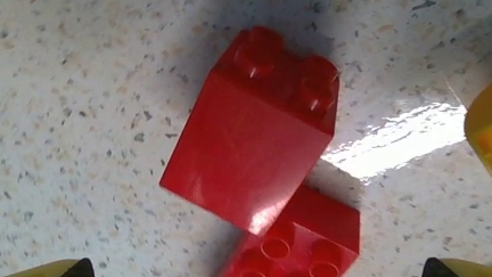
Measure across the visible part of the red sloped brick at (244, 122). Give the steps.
Real size ~ 3.1 cm
Endpoints: (197, 98), (317, 161)
Apparent size = sqrt((317 - 197)**2 + (161 - 98)**2) = 136 px
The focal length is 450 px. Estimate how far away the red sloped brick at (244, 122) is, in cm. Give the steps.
Depth = focal length * real size / apparent size = 450 * 3.1 / 136 = 10.3 cm
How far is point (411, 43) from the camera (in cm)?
11.8
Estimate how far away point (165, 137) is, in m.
0.149
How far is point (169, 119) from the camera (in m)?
0.145
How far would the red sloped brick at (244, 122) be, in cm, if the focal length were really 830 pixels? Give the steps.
Depth = focal length * real size / apparent size = 830 * 3.1 / 136 = 18.9 cm
